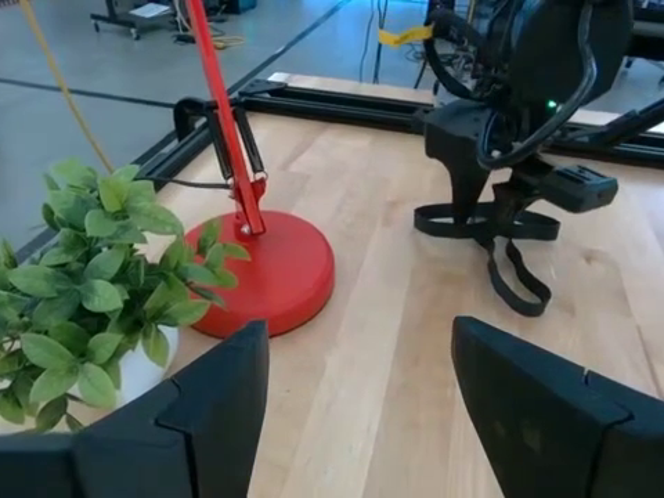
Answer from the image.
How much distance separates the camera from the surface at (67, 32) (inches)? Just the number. 159.3
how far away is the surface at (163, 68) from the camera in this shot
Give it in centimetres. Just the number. 335.1
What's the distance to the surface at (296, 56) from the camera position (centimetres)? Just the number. 353.2
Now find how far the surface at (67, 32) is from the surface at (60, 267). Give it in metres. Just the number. 4.907
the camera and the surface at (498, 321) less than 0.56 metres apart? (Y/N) Y.
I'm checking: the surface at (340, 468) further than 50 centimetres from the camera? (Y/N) N.
